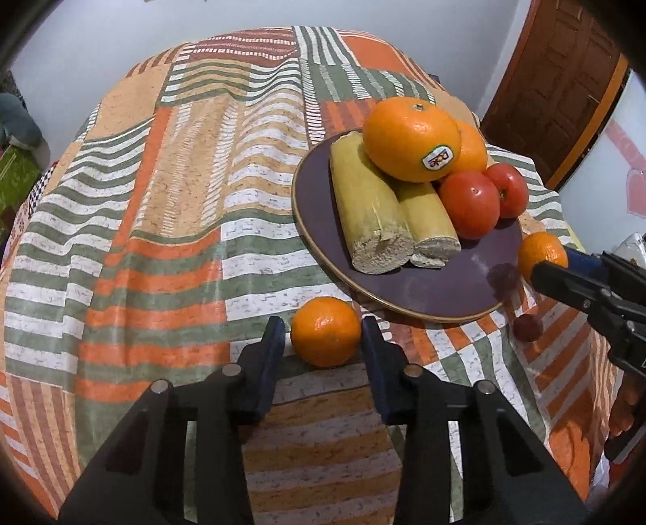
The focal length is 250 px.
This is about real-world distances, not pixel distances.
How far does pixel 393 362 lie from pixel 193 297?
0.384ft

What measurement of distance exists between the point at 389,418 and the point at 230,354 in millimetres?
93

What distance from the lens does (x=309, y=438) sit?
0.326 feet

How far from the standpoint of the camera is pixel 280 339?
10.3 centimetres

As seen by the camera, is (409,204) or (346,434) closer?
(346,434)

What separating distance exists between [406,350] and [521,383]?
0.09 metres

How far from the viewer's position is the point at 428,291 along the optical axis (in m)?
0.14

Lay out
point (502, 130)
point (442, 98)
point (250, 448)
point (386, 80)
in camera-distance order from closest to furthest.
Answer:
1. point (250, 448)
2. point (386, 80)
3. point (442, 98)
4. point (502, 130)

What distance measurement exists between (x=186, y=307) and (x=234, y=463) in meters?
0.11

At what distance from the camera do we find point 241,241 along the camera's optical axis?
0.479 ft

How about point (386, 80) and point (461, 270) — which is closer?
point (461, 270)

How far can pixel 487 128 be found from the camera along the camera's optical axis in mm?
1547

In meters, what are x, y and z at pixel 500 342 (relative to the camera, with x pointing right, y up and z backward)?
(0.115, -0.053, -0.125)

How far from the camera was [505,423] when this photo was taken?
0.05 metres

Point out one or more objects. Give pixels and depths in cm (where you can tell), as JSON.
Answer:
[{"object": "dark purple plate", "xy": [444, 299], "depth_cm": 13.7}, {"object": "striped patchwork cloth", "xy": [161, 201], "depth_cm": 15.8}, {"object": "dark red plum", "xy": [527, 327], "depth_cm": 12.2}, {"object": "brown door", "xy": [553, 93]}]

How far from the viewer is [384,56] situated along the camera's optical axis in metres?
0.36

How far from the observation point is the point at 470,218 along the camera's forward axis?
5.73 inches

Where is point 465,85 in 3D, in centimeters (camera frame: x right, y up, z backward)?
(106.8, 133.0, -130.3)
